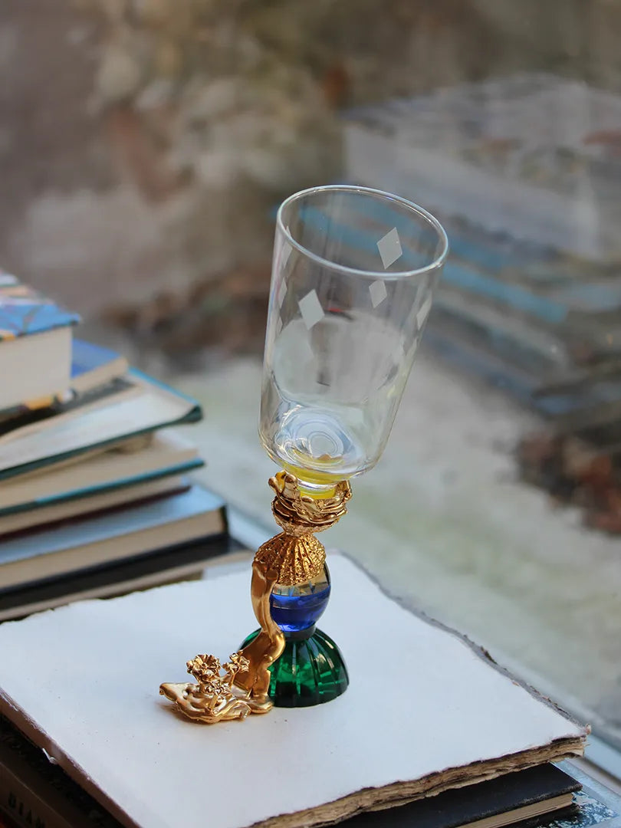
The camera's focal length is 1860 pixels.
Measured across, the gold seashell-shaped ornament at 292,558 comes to 1in.
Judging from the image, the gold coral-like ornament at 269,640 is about 4in long.
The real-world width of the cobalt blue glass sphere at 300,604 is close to 1in.
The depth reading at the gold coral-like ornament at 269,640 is 30in.
